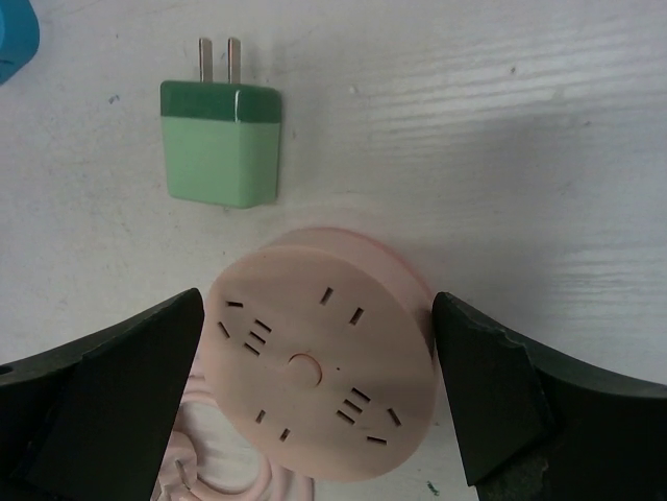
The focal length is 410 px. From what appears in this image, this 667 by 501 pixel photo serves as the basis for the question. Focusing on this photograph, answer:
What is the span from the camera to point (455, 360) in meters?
0.124

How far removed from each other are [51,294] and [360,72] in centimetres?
22.7

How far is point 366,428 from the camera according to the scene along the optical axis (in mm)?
152

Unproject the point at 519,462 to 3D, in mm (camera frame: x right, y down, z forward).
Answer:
(38, 42, 82)

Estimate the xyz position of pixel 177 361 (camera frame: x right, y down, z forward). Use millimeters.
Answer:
(-49, 33, 127)

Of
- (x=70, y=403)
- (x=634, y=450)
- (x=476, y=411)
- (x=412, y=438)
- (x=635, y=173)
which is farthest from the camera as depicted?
(x=412, y=438)

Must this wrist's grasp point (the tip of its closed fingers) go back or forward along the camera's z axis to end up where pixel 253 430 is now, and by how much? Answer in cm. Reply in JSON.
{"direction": "forward", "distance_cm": 2.4}

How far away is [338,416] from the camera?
0.156 m

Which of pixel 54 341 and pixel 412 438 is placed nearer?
pixel 412 438

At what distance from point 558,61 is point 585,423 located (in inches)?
4.47

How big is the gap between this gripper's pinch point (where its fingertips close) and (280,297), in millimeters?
13

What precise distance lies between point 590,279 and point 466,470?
77mm

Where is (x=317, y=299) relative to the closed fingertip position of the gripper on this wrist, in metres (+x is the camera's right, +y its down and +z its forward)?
(0.001, -0.002, -0.005)

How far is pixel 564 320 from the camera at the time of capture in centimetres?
14.5

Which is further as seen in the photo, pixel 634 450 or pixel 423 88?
pixel 423 88

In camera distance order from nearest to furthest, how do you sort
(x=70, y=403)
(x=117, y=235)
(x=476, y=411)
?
(x=70, y=403), (x=476, y=411), (x=117, y=235)

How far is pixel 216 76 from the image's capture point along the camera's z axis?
0.171m

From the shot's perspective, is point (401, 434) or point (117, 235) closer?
point (401, 434)

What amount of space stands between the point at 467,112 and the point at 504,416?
9.9cm

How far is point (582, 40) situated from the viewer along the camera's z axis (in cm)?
12.3

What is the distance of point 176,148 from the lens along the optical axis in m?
0.156

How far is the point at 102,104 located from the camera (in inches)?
7.72

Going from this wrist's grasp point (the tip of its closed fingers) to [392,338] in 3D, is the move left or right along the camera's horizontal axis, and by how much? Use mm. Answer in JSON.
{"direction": "right", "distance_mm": 26}

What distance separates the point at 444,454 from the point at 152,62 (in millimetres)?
216

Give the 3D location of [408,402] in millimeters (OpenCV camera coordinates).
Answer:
(26, 51, 143)

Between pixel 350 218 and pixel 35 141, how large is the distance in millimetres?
183

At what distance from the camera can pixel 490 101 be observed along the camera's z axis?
136 millimetres
